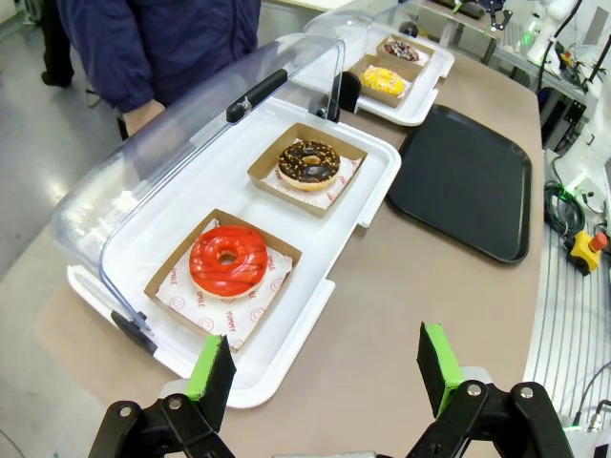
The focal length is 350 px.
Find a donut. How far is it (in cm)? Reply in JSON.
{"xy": [227, 258], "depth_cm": 39.9}
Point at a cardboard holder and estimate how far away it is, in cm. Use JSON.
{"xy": [300, 131], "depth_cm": 54.8}
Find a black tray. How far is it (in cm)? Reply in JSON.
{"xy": [463, 178], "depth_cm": 56.7}
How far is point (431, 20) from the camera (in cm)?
198.9
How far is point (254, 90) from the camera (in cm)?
29.8
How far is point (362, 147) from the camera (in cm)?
55.7
